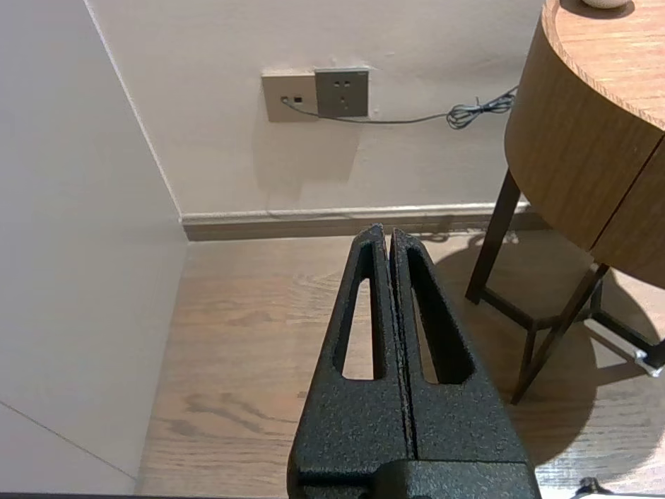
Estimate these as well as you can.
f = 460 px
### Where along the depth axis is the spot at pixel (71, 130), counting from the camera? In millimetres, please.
Around 602 millimetres.

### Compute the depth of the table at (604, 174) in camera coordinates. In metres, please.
0.40 metres.

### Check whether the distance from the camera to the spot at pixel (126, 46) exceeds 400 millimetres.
yes

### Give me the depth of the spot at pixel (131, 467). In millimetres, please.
Estimated at 717 millimetres.

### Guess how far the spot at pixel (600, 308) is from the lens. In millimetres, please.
The spot at pixel (600, 308) sits about 852 millimetres away.

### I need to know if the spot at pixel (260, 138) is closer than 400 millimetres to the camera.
no

